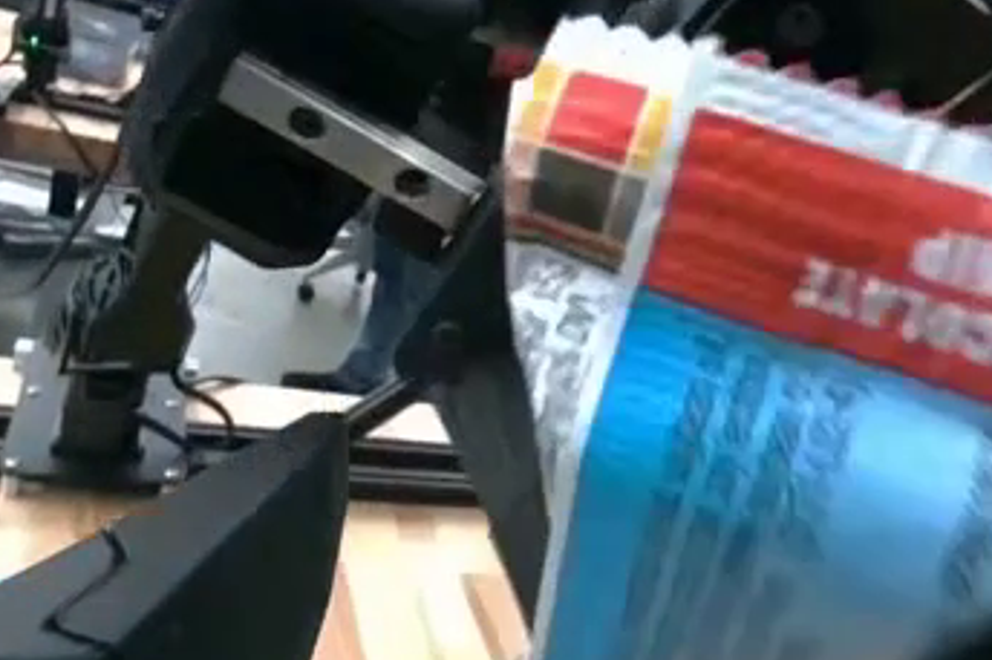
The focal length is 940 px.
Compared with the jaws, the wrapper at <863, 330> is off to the right.
